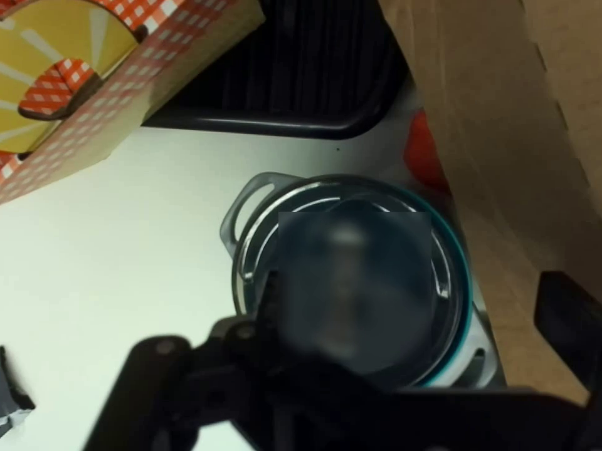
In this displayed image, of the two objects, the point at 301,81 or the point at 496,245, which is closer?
the point at 496,245

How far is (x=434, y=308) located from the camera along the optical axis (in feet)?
0.68

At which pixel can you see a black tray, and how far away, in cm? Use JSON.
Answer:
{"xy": [307, 69], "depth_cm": 28.3}

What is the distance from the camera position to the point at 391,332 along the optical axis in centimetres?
20.6

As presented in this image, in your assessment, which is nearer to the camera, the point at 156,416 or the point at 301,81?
the point at 156,416

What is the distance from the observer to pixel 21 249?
0.38 meters

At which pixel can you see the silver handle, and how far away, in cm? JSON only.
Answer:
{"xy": [237, 205], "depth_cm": 23.5}

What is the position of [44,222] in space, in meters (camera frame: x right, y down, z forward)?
(-0.199, -0.003, 0.370)

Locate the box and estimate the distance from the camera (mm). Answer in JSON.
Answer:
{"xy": [545, 188], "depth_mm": 166}

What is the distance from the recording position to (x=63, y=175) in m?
0.27

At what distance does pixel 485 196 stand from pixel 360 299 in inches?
2.74

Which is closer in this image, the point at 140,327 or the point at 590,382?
the point at 590,382

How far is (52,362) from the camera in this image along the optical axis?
15.25 inches

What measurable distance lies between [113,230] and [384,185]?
8.87 inches

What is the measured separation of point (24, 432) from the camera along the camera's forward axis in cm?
40.9

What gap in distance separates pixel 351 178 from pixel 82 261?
0.801ft

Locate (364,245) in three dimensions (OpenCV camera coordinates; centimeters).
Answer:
(2.9, 0.9, 20.6)

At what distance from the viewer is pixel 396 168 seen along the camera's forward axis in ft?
0.91

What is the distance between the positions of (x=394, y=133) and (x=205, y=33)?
0.393ft

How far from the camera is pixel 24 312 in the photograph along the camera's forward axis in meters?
0.39
